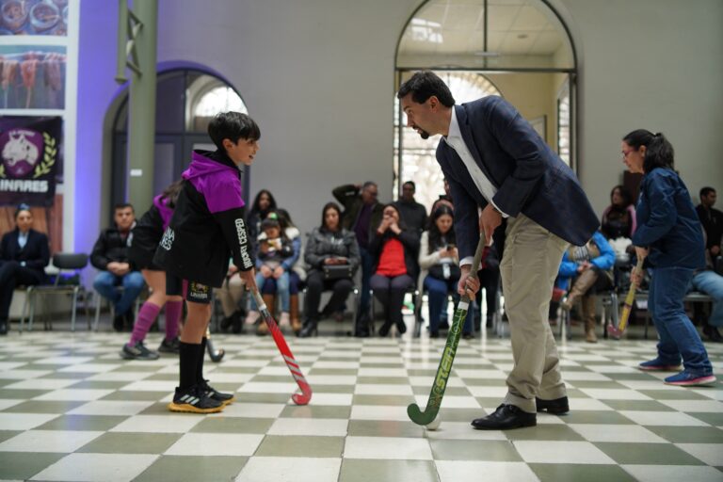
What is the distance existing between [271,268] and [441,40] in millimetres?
3947

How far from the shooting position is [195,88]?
842 cm

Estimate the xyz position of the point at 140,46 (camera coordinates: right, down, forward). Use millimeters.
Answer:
(-2301, -2027, 6988)

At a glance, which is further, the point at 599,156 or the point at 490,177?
the point at 599,156

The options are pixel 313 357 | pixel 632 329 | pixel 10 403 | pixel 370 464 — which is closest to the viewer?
pixel 370 464

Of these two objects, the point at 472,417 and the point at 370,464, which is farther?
the point at 472,417

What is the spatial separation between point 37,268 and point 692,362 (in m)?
5.93

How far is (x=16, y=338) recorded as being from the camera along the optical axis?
584 centimetres

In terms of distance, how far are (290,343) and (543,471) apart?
3947 millimetres

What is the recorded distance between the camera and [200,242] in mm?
2783

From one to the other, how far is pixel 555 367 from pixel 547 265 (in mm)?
526

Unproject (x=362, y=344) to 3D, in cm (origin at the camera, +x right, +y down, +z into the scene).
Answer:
(1, 88, 573)

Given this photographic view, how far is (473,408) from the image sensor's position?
2961mm

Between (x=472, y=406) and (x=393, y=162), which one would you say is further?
(x=393, y=162)

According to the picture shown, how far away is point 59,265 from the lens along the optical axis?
698 cm

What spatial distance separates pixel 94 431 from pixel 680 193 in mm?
3186

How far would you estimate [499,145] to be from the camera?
96.3 inches

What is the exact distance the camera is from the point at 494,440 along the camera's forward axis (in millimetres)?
2357

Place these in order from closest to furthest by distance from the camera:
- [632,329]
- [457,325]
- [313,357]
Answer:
[457,325], [313,357], [632,329]

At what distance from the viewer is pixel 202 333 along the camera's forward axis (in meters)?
2.94

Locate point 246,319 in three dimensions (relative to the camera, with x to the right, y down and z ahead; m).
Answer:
(-1.15, 0.79, 6.71)

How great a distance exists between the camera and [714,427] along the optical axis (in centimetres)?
257

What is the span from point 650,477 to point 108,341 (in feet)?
15.6
